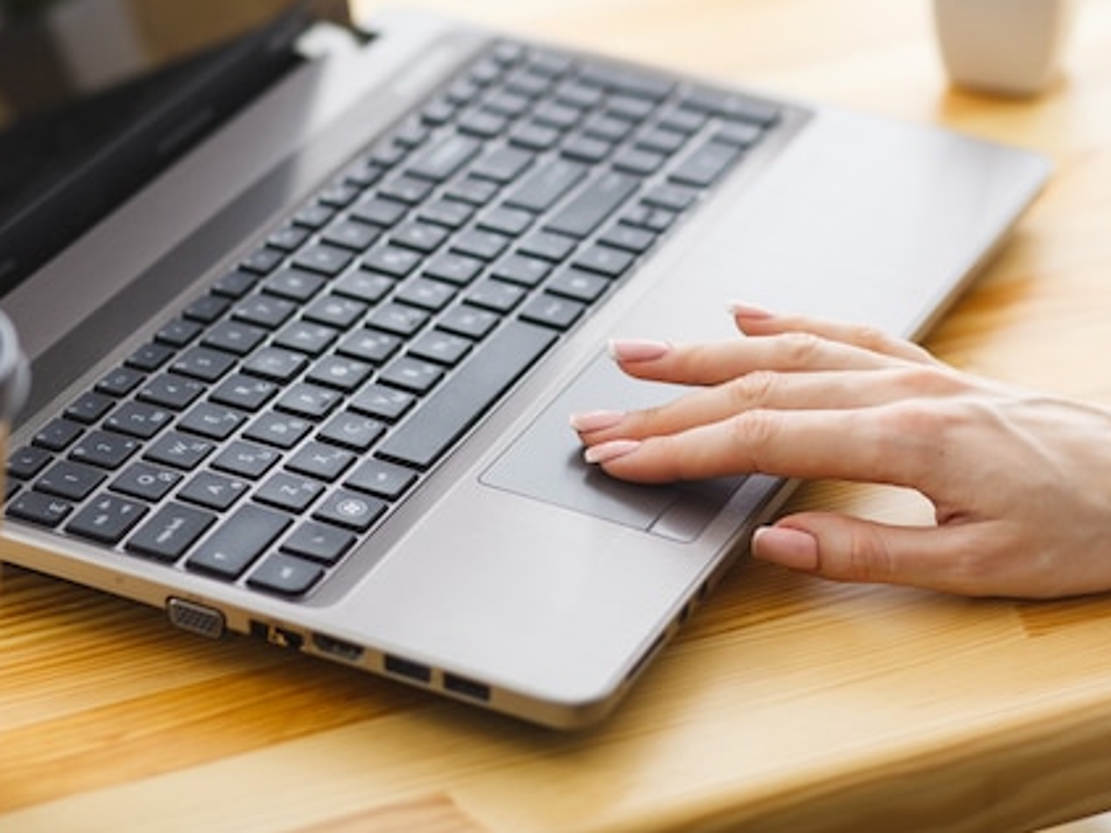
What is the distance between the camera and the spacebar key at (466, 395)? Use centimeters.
That's 108.0 centimetres.
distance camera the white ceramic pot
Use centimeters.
Depth: 131.9 centimetres.
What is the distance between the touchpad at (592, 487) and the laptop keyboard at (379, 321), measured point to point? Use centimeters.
That's roughly 12.2 centimetres.
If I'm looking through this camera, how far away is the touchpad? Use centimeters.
It's 103.6 centimetres away.
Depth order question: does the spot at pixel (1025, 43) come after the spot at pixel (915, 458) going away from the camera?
Yes
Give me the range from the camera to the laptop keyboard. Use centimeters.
Estimated at 111.9 centimetres.
